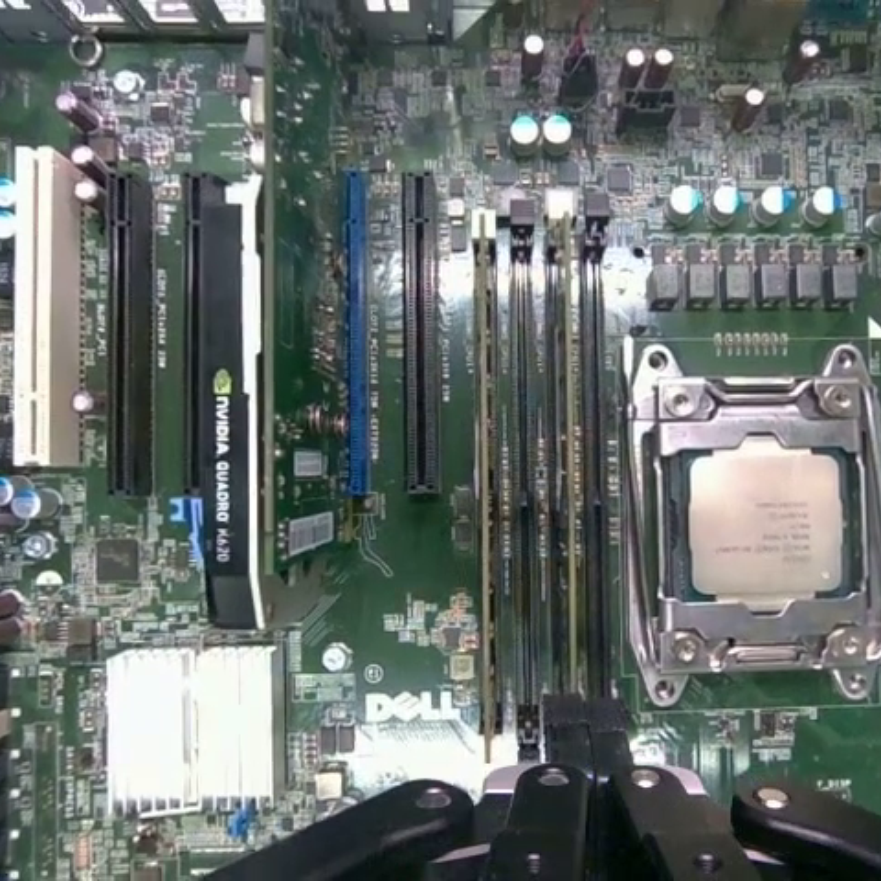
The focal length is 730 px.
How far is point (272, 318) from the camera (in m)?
0.139
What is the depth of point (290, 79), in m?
0.148
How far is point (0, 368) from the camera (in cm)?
20.3
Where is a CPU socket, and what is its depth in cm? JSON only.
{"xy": [758, 564], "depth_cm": 20.3}
